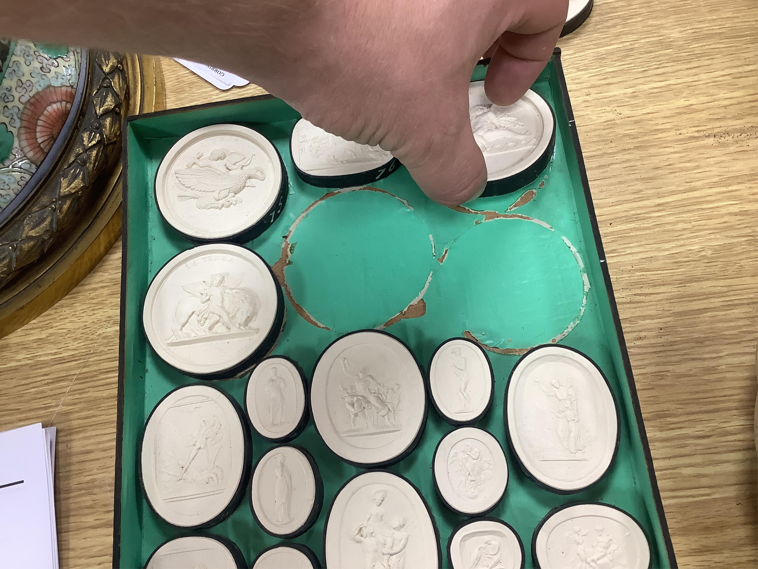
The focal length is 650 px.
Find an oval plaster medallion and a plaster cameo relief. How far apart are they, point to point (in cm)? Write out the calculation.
Oval plaster medallion: at (194, 457), depth: about 26.9 cm
Plaster cameo relief: at (561, 417), depth: about 25.4 cm
Gap in the image plane: about 14.9 cm
Depth gap = 26.9 - 25.4 = 1.5 cm
Straight-line distance = sqrt(gap in the image plane^2 + depth gap^2) = sqrt(14.9^2 + 1.5^2) = 15.0 cm
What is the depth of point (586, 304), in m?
0.275
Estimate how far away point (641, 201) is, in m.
0.289
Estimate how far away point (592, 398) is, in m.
0.255
